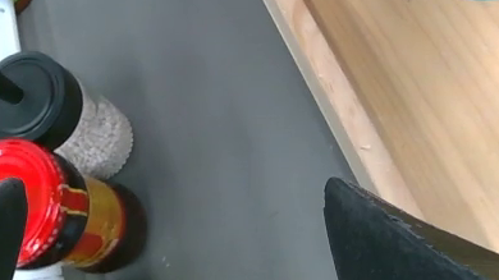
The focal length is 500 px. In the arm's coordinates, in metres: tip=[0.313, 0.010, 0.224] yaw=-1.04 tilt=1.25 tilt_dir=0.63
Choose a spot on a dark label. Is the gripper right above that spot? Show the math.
Dark label: pixel (73, 229)
Where the gripper would land: (266, 258)
Error right in the picture ≈ -0.084 m
Error up in the picture ≈ 0.005 m
Picture right, in the arm's axes = (cos(yaw), sin(yaw)) = (cos(-1.04), sin(-1.04)) = (0.506, -0.862)
Picture up, in the arm's axes = (-sin(yaw), cos(yaw)) = (0.862, 0.506)
Move = error right * picture right + error up * picture up = -0.084 * (0.506, -0.862) + 0.005 * (0.862, 0.506) = (-0.038, 0.075) m
Goal = tip + move = (0.313, 0.010) + (-0.038, 0.075) = (0.275, 0.085) m
Distance to move = sqrt((-0.038)^2 + 0.075^2) = 0.084 m
Lined up (within 0.02 m)? 0.084 >= 0.02, so no
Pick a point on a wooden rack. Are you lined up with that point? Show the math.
Wooden rack: pixel (418, 65)
Where the gripper would land: (266, 258)
Error right in the picture ≈ 0.112 m
Error up in the picture ≈ 0.126 m
Picture right, in the arm's axes = (cos(yaw), sin(yaw)) = (cos(-1.04), sin(-1.04)) = (0.506, -0.862)
Picture up, in the arm's axes = (-sin(yaw), cos(yaw)) = (0.862, 0.506)
Move = error right * picture right + error up * picture up = 0.112 * (0.506, -0.862) + 0.126 * (0.862, 0.506) = (0.165, -0.033) m
Goal = tip + move = (0.313, 0.010) + (0.165, -0.033) = (0.478, -0.023) m
Distance to move = sqrt(0.165^2 + (-0.033)^2) = 0.168 m
Lined up (within 0.02 m)? 0.168 >= 0.02, so no
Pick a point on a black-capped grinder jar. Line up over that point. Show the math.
Black-capped grinder jar: pixel (52, 118)
Where the gripper would land: (266, 258)
Error right in the picture ≈ -0.104 m
Error up in the picture ≈ 0.069 m
Picture right, in the arm's axes = (cos(yaw), sin(yaw)) = (cos(-1.04), sin(-1.04)) = (0.506, -0.862)
Picture up, in the arm's axes = (-sin(yaw), cos(yaw)) = (0.862, 0.506)
Move = error right * picture right + error up * picture up = -0.104 * (0.506, -0.862) + 0.069 * (0.862, 0.506) = (0.007, 0.125) m
Goal = tip + move = (0.313, 0.010) + (0.007, 0.125) = (0.320, 0.135) m
Distance to move = sqrt(0.007^2 + 0.125^2) = 0.125 m
Lined up to begin with (within 0.02 m)? 0.125 >= 0.02, so no
